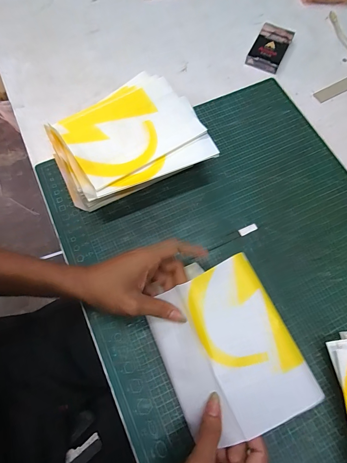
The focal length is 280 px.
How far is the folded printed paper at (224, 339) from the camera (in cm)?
33.0
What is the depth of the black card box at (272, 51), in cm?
52.7
